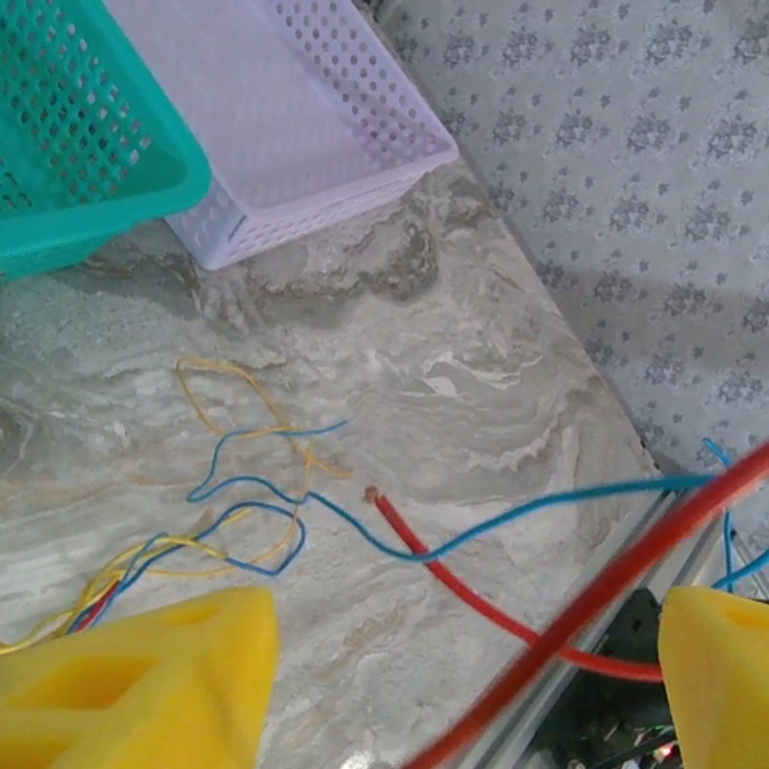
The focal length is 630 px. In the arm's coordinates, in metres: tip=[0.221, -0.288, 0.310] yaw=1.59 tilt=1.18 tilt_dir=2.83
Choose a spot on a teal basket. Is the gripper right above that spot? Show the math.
Teal basket: pixel (64, 148)
Spot straight below the gripper: (67, 756)
Offset right in the image: about -0.113 m
Offset up in the image: about 0.309 m
Image right, in the arm's axes = (cos(yaw), sin(yaw)) = (cos(1.59), sin(1.59)) = (-0.019, 1.000)
Image up, in the arm's axes = (-sin(yaw), cos(yaw)) = (-1.000, -0.019)
Move = offset right * image right + offset up * image up = -0.113 * (-0.019, 1.000) + 0.309 * (-1.000, -0.019) = (-0.307, -0.119) m
New position = tip + move = (0.221, -0.288) + (-0.307, -0.119) = (-0.086, -0.407) m
Distance to move = sqrt((-0.307)^2 + (-0.119)^2) = 0.329 m
Lined up (within 0.02 m)? 0.329 >= 0.02, so no
